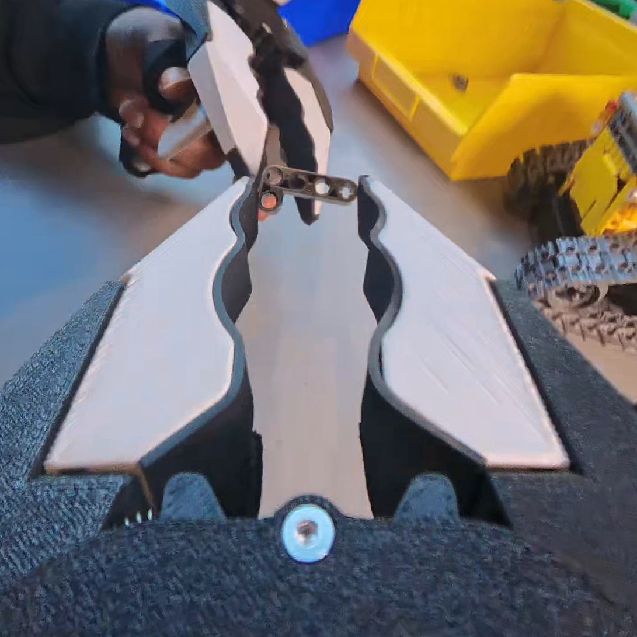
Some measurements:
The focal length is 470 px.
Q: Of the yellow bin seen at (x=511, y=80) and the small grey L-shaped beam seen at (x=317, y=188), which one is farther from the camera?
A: The yellow bin is deeper.
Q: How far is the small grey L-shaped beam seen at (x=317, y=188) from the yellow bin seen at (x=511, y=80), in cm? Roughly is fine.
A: About 24 cm, straight-line.
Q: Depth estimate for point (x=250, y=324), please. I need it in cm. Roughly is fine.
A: 26 cm or so.
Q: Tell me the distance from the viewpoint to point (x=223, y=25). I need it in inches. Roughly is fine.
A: About 7 in.
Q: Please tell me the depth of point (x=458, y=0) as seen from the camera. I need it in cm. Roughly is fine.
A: About 45 cm.
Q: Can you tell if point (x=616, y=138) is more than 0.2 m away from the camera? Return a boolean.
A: true
